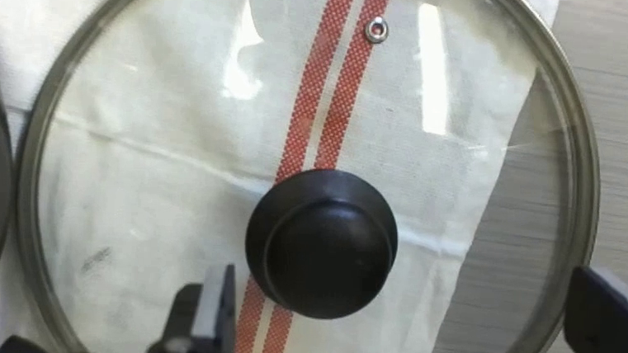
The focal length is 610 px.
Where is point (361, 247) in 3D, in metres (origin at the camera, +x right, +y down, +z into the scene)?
(0.018, 0.027, 0.230)

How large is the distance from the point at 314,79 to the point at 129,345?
5.95 inches

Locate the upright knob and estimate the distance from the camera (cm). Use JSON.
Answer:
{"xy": [323, 244], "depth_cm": 22.8}

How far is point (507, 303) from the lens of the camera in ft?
0.96

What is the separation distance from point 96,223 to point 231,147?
70mm

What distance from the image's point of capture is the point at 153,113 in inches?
10.24

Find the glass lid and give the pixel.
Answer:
(407, 168)

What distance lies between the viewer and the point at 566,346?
30.4 centimetres

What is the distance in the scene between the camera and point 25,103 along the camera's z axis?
0.831 feet

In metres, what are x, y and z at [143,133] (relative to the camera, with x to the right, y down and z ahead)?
(-0.074, -0.019, 0.261)

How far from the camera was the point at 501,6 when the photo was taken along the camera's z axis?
26.3cm

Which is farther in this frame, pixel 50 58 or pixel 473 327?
pixel 473 327

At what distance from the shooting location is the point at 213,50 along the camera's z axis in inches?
10.14

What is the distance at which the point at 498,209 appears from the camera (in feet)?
0.93

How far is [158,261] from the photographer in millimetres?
273

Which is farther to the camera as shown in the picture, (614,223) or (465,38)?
(614,223)

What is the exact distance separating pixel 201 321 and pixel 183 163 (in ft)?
0.49

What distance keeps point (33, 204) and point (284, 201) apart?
0.375 ft
